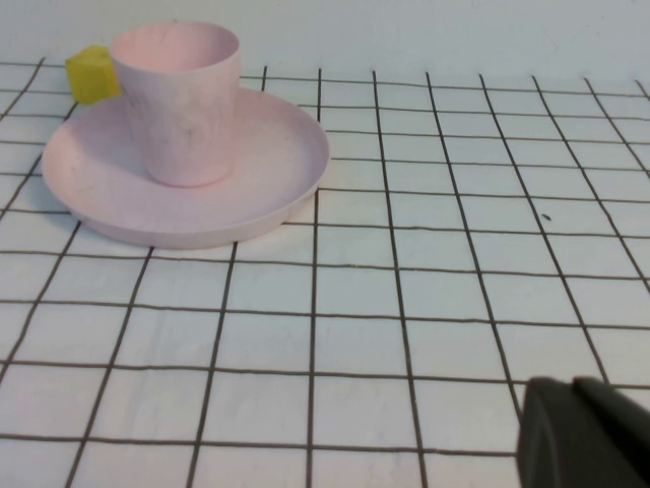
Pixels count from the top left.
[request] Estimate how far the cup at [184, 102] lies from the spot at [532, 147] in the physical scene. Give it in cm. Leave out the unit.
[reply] 30
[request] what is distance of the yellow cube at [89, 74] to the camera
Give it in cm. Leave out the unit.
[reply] 50
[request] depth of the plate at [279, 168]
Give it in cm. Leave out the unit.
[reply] 46
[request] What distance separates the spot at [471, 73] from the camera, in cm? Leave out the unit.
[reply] 61
